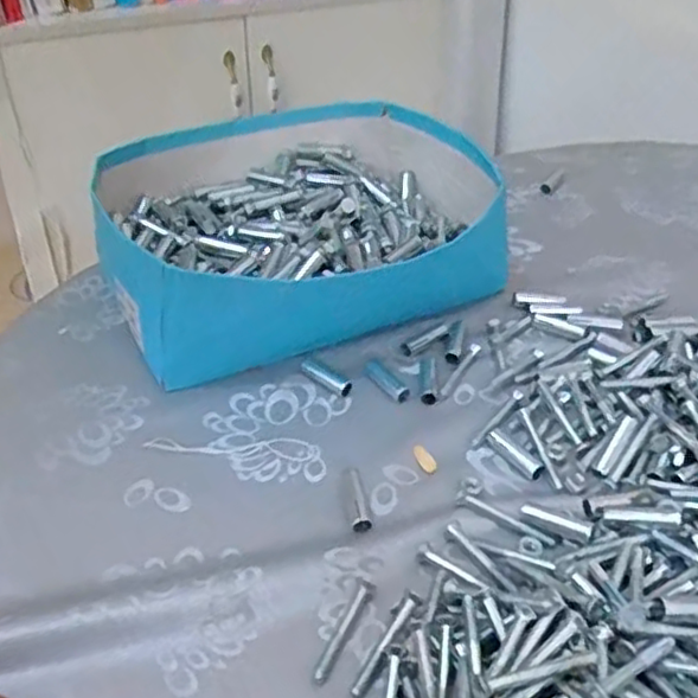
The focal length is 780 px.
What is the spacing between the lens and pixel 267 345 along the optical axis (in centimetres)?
51.9

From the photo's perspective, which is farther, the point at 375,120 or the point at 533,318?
the point at 375,120

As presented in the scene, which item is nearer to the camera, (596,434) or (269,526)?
(269,526)

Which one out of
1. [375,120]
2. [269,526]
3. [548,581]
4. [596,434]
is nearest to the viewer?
[548,581]

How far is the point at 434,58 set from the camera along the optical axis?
4.339ft

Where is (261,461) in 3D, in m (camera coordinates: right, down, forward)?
(-0.053, 0.068, 0.475)

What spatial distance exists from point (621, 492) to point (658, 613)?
0.099 m

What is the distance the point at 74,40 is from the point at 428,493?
0.946 meters

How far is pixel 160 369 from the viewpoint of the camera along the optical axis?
51.8 centimetres

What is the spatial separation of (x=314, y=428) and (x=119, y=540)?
0.451ft

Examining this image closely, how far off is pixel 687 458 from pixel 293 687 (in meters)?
0.262

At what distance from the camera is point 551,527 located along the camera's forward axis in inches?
16.92

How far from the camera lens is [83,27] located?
110.1 centimetres

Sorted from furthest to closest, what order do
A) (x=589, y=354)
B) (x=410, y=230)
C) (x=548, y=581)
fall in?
1. (x=410, y=230)
2. (x=589, y=354)
3. (x=548, y=581)

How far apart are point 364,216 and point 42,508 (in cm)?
33.2

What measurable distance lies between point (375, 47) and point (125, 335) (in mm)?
896

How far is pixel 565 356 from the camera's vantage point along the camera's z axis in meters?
0.546

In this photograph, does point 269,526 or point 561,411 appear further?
point 561,411

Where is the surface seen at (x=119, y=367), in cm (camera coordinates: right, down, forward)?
(-16.0, 1.3, 53.7)

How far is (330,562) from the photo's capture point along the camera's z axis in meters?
0.412

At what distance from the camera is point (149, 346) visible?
518mm

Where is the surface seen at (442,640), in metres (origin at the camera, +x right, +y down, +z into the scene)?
(0.043, 0.135, 0.368)

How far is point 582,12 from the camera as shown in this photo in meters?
1.281
